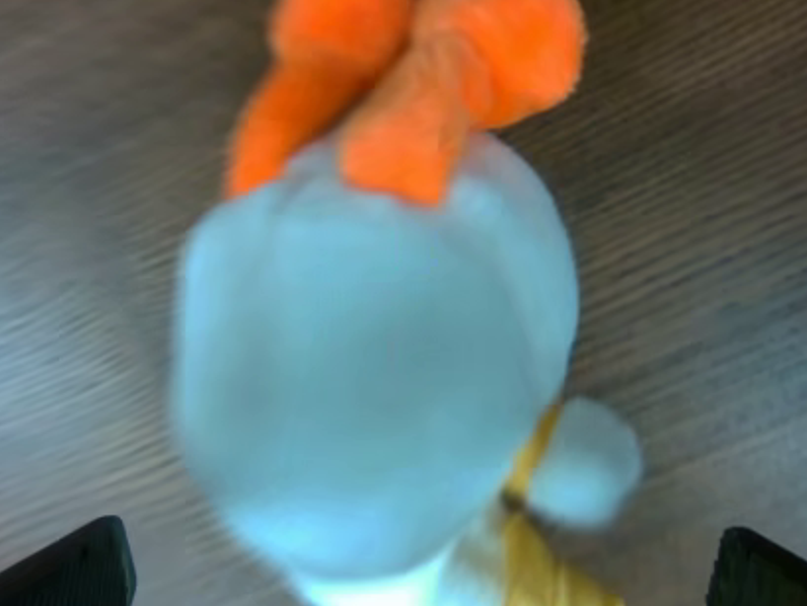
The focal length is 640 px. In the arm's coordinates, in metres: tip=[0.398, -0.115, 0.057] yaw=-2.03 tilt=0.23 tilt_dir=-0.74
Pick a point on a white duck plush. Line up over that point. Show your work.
White duck plush: at (383, 435)
Where the gripper would land: (428, 520)
Offset right in the image ≈ -0.006 m
Offset up in the image ≈ 0.015 m
Image right, in the arm's axes = (cos(yaw), sin(yaw)) = (cos(-2.03), sin(-2.03)) = (-0.443, -0.896)
Image up, in the arm's axes = (-sin(yaw), cos(yaw)) = (0.896, -0.443)
Move = offset right · image right + offset up · image up = -0.006 · (-0.443, -0.896) + 0.015 · (0.896, -0.443) = (0.016, -0.001) m
Target = tip + move = (0.398, -0.115) + (0.016, -0.001) = (0.414, -0.116) m
Distance to move = √(0.016² + (-0.001)²) = 0.016 m
Lined up already (within 0.02 m)? 0.016 < 0.02, so yes
